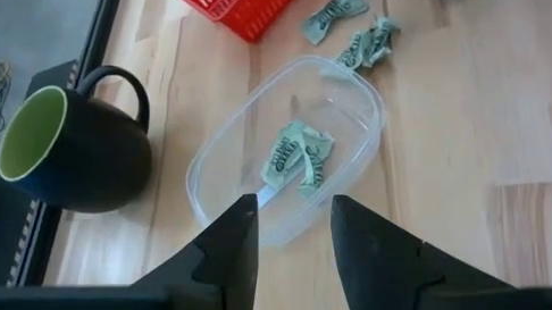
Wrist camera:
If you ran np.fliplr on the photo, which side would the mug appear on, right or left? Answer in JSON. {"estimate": "right"}
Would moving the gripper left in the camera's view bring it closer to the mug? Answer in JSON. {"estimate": "yes"}
